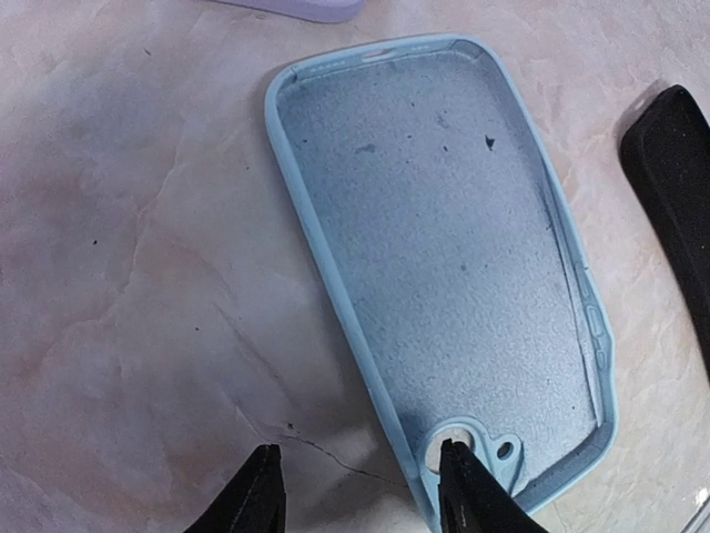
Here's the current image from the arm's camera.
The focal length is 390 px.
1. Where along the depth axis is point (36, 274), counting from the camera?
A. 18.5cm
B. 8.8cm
B. 8.8cm
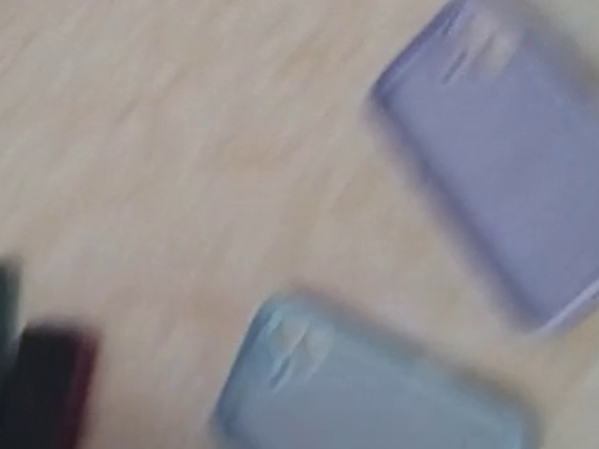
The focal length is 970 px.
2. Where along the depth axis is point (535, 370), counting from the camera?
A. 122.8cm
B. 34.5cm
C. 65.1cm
B. 34.5cm
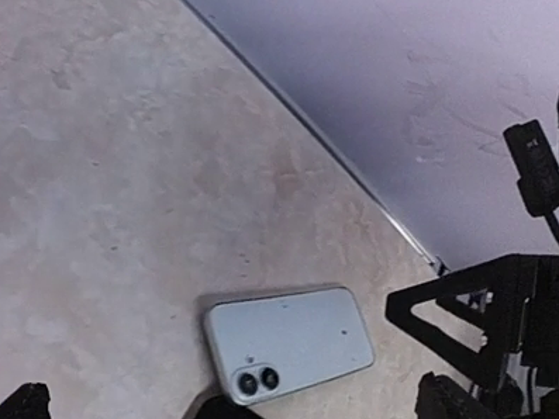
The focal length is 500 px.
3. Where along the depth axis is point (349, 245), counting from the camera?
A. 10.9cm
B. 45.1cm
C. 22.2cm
B. 45.1cm
